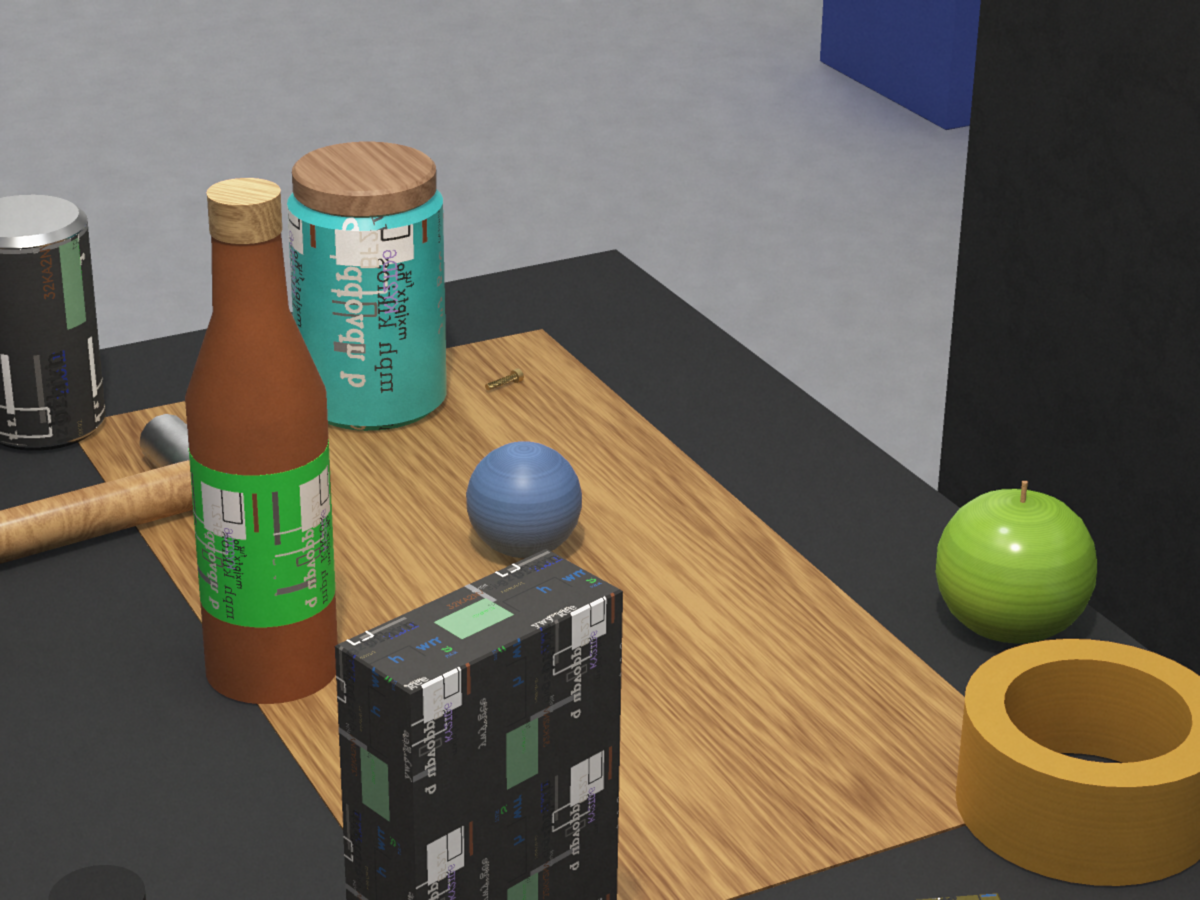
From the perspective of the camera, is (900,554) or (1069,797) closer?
(1069,797)

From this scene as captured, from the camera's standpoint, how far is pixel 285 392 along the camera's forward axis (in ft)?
3.314

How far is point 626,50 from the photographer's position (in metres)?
4.660

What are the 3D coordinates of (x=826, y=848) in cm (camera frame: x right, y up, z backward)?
(9.2, -16.2, -98.4)

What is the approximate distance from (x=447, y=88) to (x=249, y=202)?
11.555 ft

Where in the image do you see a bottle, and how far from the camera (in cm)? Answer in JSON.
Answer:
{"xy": [259, 467], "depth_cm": 101.7}

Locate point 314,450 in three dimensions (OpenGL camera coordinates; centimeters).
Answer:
(-12.1, 0.0, -102.9)

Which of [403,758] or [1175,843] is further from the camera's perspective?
[1175,843]

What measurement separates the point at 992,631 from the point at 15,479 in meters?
0.510

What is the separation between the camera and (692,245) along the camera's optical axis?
12.506 feet

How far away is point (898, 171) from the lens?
4108 millimetres

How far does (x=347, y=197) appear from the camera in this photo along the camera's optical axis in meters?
1.241

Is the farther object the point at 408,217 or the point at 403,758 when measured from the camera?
the point at 408,217

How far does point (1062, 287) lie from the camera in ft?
5.211

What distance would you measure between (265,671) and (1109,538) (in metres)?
0.723

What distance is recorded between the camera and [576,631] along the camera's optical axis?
817 mm

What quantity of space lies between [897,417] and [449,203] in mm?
997

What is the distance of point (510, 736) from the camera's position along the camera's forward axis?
31.96 inches
